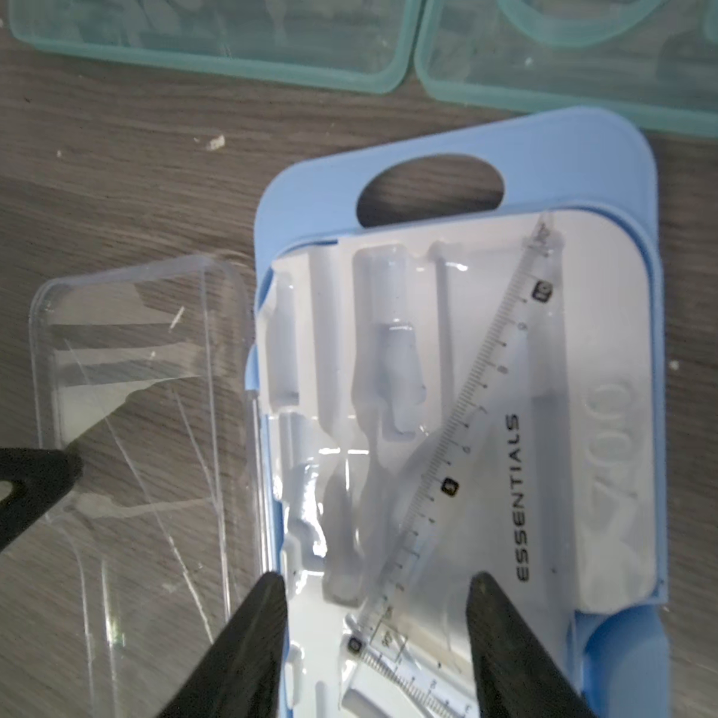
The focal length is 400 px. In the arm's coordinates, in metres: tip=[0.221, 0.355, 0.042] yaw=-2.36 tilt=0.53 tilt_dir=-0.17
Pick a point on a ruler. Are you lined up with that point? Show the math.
Ruler: at (374, 641)
Spot straight below the gripper: (405, 569)
Error right in the picture ~ -0.008 m
Error up in the picture ~ -0.021 m
Picture right, in the arm's axes = (cos(yaw), sin(yaw)) = (cos(-2.36), sin(-2.36)) = (-0.710, -0.704)
Picture up, in the arm's axes = (-sin(yaw), cos(yaw)) = (0.704, -0.710)
Move = error right * picture right + error up * picture up = -0.008 * (-0.710, -0.704) + (-0.021) * (0.704, -0.710) = (-0.009, 0.021) m
Target = tip + move = (0.221, 0.355) + (-0.009, 0.021) = (0.212, 0.376) m
Distance to move = sqrt((-0.009)**2 + 0.021**2) = 0.023 m
Lined up (within 0.02 m)? 0.023 >= 0.02, so no
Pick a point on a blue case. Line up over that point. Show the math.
Blue case: at (570, 158)
Spot straight below the gripper: (405, 569)
Error right in the picture ~ 0.038 m
Error up in the picture ~ 0.093 m
Picture right, in the arm's axes = (cos(yaw), sin(yaw)) = (cos(-2.36), sin(-2.36)) = (-0.710, -0.704)
Picture up, in the arm's axes = (-sin(yaw), cos(yaw)) = (0.704, -0.710)
Move = error right * picture right + error up * picture up = 0.038 * (-0.710, -0.704) + 0.093 * (0.704, -0.710) = (0.038, -0.093) m
Target = tip + move = (0.221, 0.355) + (0.038, -0.093) = (0.259, 0.262) m
Distance to move = sqrt(0.038**2 + (-0.093)**2) = 0.100 m
Lined up before moving (within 0.02 m)? 0.100 >= 0.02, so no
